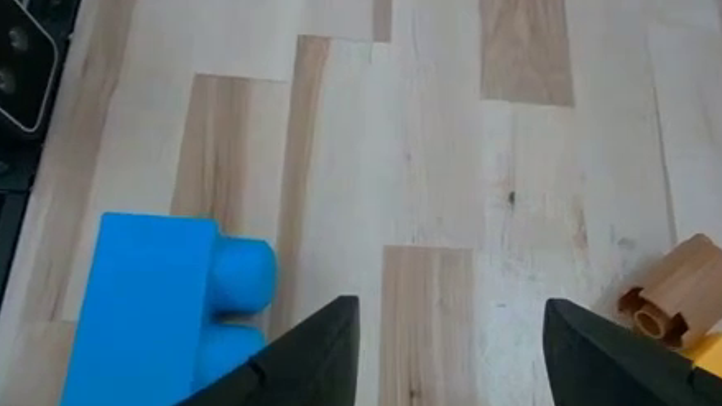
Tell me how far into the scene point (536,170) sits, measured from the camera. Estimated at 23.9 centimeters.
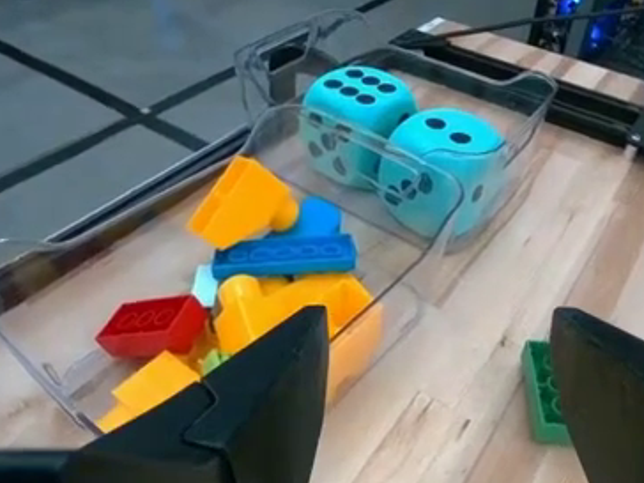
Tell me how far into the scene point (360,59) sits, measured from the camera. Estimated at 67.0 centimeters.
